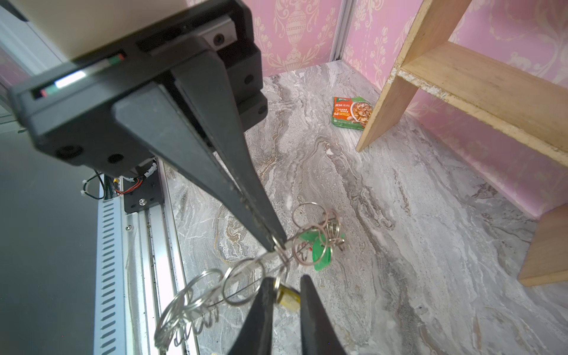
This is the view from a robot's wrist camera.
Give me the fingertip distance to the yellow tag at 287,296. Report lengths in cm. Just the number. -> 0.6
